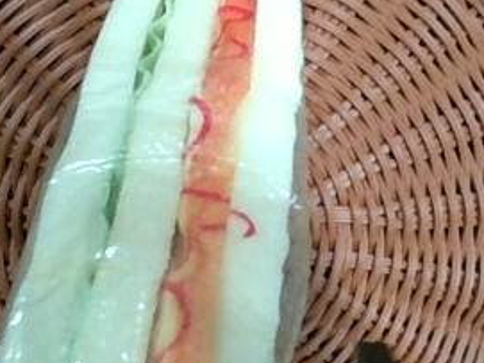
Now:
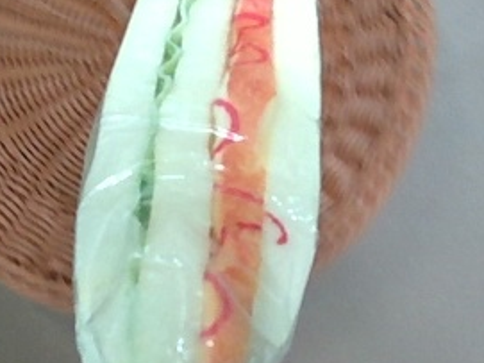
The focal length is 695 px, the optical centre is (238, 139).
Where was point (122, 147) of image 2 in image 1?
moved
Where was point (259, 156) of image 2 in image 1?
moved
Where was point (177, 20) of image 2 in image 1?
moved
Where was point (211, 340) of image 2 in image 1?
moved
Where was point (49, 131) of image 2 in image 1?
hidden
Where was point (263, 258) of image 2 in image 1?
moved
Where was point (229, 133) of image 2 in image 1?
moved
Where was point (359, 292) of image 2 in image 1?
out of view
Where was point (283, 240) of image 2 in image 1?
moved
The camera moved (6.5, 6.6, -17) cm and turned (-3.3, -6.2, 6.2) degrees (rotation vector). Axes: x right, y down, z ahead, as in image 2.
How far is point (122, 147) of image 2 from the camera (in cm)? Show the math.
Same point in image 1: it moved, so can't triangulate
Depth ≈ 15.3 cm
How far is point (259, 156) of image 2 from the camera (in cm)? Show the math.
Same point in image 1: it moved, so can't triangulate
Depth ≈ 15.0 cm
